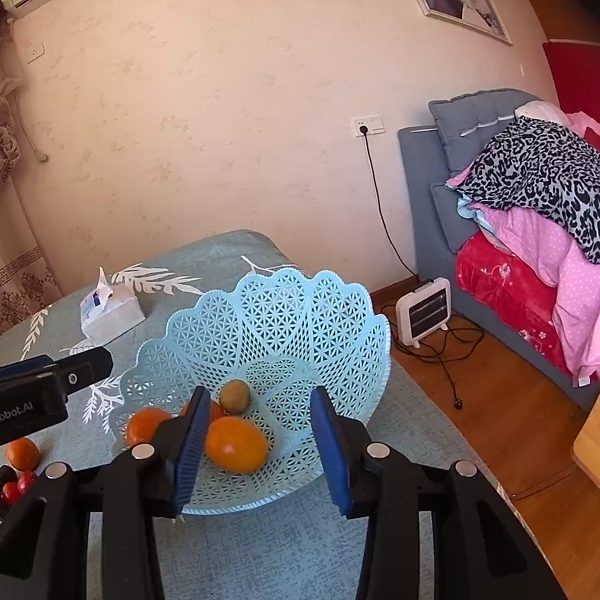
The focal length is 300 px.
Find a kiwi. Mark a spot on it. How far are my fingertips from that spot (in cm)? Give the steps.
Where the fingertips would meet: at (259, 403), depth: about 12.9 cm
Kiwi: at (235, 395), depth: about 22.2 cm
Forward = object depth - fingertip depth = 22.2 - 12.9 = 9.3 cm
Right of the fingertips: about -1.8 cm
Down from the fingertips: about 2.0 cm
Straight-line distance = sqrt(forward^2 + right^2 + down^2) = sqrt(9.3^2 + (-1.8)^2 + 2.0^2) = 9.7 cm
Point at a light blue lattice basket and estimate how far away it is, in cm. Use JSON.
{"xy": [289, 333], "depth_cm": 27.3}
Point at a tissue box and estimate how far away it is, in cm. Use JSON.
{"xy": [110, 309], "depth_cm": 39.3}
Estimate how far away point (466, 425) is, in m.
0.825
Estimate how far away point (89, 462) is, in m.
0.229
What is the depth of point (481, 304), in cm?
105.4
